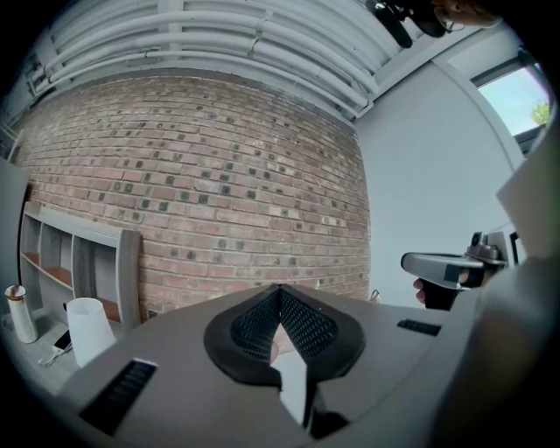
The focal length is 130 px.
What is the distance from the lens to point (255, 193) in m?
0.603

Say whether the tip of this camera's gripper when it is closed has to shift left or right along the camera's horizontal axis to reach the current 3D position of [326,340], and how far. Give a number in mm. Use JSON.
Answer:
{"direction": "right", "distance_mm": 17}

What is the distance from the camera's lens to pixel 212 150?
0.546 meters

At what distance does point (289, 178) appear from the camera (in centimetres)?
68.8

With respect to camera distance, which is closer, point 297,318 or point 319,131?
point 297,318

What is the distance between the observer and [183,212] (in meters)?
0.470

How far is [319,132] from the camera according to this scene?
0.862 m

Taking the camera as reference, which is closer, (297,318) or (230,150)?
(297,318)

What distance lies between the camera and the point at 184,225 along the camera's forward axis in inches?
18.36

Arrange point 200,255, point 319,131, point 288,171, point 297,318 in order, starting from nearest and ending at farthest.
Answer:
point 297,318
point 200,255
point 288,171
point 319,131

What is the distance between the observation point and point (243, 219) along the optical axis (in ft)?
1.853

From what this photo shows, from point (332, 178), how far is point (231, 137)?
2.151 ft

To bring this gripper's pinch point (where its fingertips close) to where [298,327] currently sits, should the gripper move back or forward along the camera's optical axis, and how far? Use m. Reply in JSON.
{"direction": "back", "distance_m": 0.036}

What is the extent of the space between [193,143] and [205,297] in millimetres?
694

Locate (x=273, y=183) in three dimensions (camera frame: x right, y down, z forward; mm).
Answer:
(-26, -192, 646)

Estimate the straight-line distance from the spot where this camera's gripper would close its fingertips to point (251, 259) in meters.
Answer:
0.475

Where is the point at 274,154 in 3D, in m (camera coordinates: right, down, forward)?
(-0.023, -0.365, 0.673)

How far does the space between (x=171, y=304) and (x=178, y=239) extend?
0.271 meters

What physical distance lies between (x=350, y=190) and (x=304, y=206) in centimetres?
45.0

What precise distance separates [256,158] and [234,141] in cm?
14.7

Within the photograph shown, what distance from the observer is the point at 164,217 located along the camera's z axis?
43.8 cm

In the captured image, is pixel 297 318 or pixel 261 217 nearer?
pixel 297 318

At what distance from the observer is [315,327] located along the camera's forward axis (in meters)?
0.060

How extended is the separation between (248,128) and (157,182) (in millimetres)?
531

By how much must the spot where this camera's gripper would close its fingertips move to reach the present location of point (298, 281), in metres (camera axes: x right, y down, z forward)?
(0.094, 0.248, 0.518)

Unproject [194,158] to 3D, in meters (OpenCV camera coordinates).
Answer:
(-0.380, -0.285, 0.510)

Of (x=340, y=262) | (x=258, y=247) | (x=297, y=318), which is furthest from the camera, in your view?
(x=340, y=262)
